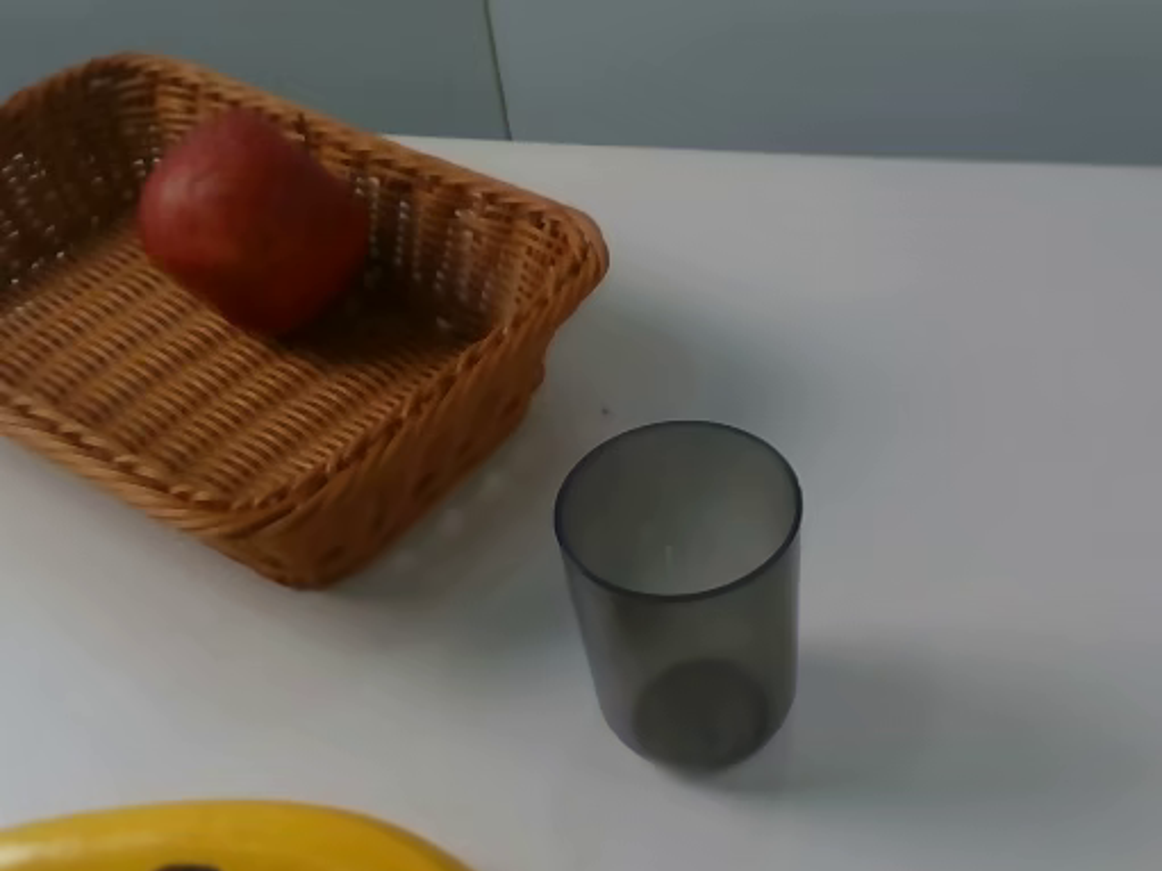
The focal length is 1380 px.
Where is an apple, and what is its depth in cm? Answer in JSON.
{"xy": [244, 224], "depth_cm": 50.8}
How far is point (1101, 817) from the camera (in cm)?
42.2
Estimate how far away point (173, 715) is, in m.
0.449
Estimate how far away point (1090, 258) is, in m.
0.611
